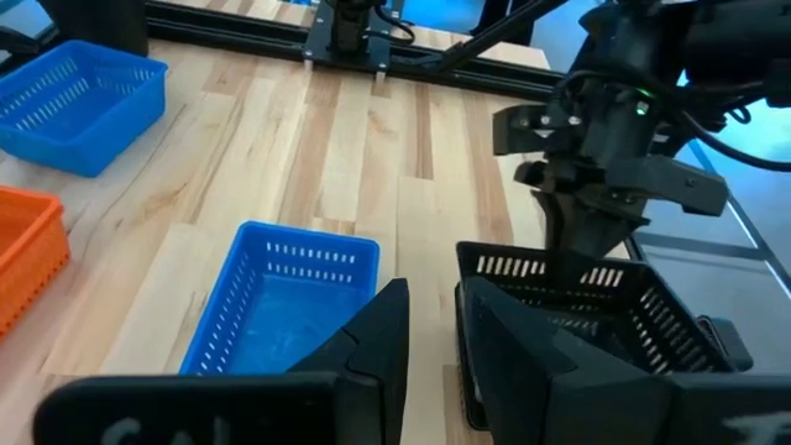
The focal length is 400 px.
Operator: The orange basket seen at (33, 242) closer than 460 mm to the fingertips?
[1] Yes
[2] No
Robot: 1
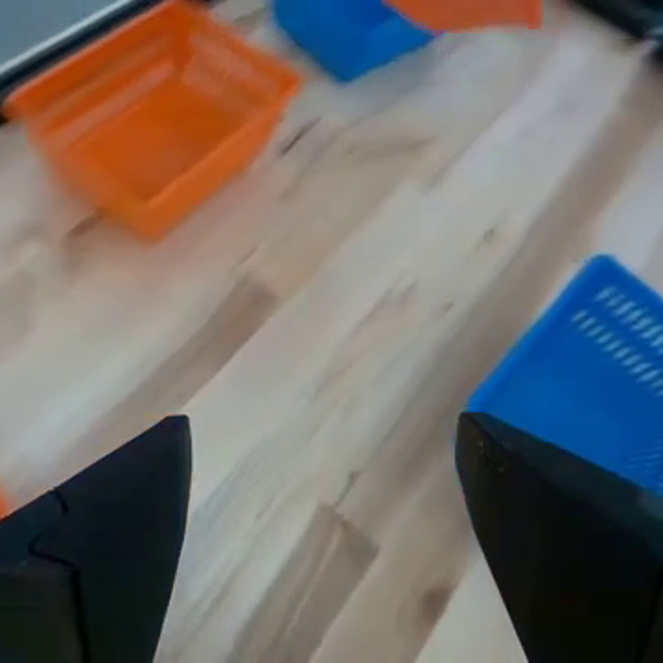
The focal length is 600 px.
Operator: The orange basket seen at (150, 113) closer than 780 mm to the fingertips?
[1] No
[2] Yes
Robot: 2
